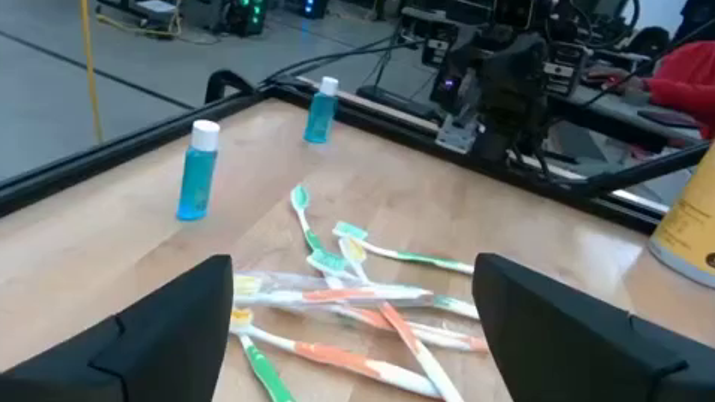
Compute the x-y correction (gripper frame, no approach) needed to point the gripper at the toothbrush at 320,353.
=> Go 0.0 in to the left and 6.5 in down.
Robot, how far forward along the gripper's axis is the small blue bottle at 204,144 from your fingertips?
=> Close to 12.0 in.
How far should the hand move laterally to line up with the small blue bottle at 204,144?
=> Should be 3.9 in to the left.
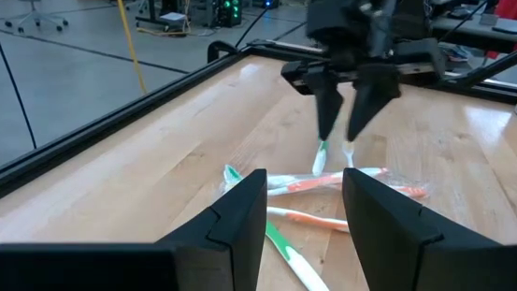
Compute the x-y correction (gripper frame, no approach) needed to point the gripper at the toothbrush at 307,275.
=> Go 0.6 in to the right and 5.3 in down.
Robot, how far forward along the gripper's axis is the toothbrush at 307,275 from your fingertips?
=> Close to 3.4 in.
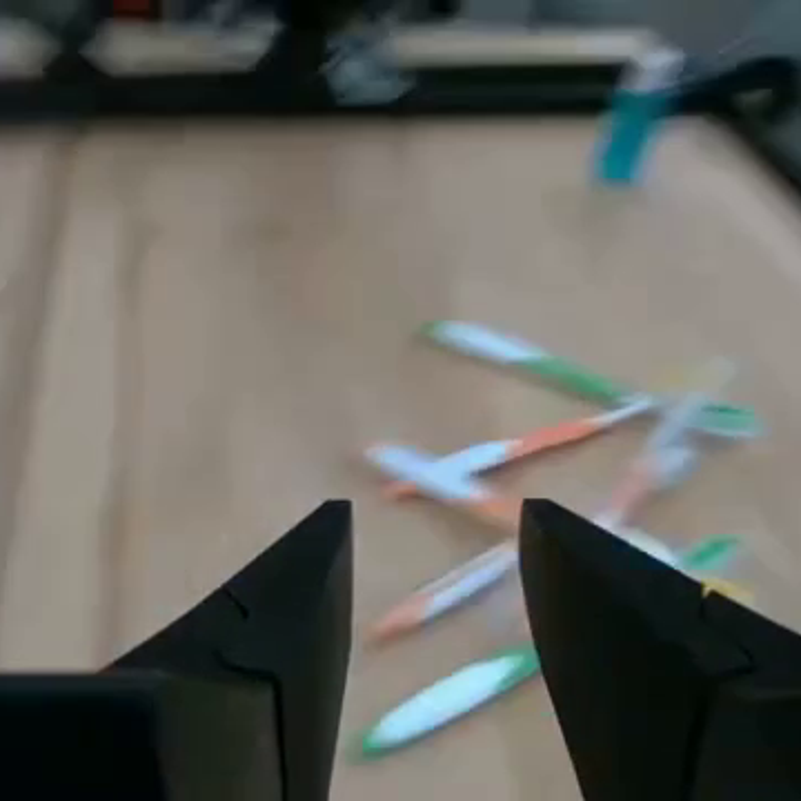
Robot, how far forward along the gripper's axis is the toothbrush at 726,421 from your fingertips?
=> Close to 9.6 in.
